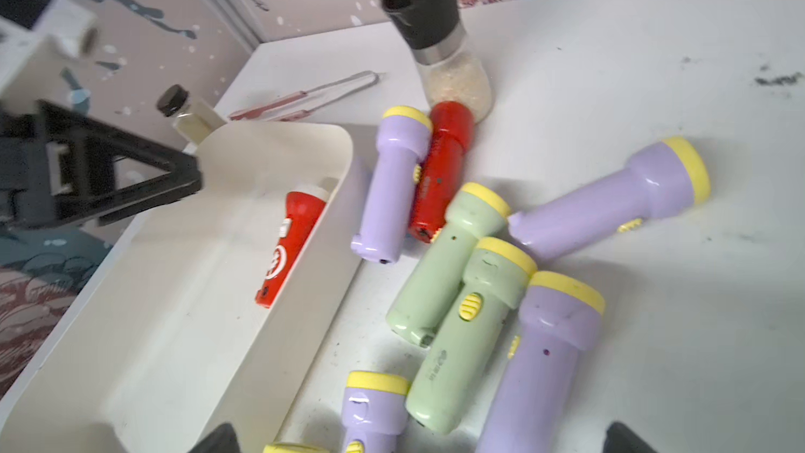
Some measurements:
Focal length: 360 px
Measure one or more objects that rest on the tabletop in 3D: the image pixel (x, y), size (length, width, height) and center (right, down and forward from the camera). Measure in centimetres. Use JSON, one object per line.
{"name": "purple flashlight", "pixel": [667, 177], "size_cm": [11.7, 3.6, 4.4], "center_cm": [13.6, -0.6, 24.2]}
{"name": "purple flashlight", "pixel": [403, 139], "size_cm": [11.9, 3.7, 7.5], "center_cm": [0.1, -2.0, 31.0]}

